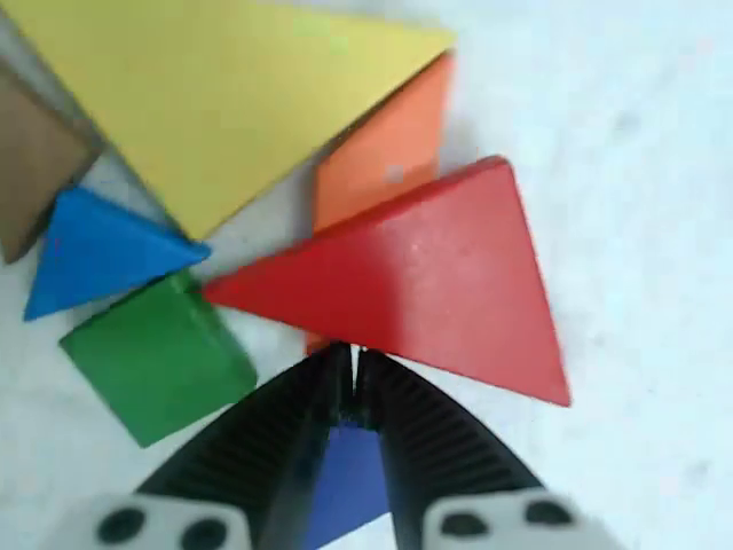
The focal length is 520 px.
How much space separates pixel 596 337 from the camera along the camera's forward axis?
14.1 cm

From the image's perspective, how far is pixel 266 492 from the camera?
0.082 metres

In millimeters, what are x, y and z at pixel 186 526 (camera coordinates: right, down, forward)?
(-24, 35, 71)

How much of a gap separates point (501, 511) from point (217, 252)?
3.46 inches

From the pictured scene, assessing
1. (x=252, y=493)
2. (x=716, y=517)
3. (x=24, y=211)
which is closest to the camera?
(x=252, y=493)

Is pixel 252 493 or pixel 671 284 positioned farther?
pixel 671 284

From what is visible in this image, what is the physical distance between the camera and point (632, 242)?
5.16 inches

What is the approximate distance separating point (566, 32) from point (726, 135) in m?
0.046

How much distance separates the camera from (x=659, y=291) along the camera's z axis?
13.6cm

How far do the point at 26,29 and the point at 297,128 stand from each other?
0.180ft

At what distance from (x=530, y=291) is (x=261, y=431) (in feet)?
0.223

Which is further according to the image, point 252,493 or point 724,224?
point 724,224

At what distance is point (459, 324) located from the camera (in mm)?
126

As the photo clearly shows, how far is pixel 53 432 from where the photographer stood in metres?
0.159

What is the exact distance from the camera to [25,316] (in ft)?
0.405

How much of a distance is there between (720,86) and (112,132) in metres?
0.131

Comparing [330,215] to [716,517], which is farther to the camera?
[716,517]

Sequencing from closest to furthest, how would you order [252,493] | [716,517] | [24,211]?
[252,493], [24,211], [716,517]

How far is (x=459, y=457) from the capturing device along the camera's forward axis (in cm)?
8.9

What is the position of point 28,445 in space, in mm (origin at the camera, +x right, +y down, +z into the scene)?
(-102, 55, 160)

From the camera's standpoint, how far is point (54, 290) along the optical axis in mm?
120

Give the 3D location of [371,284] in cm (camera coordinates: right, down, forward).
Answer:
(0.3, 0.4, 12.1)

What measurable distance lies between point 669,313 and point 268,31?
4.77 inches
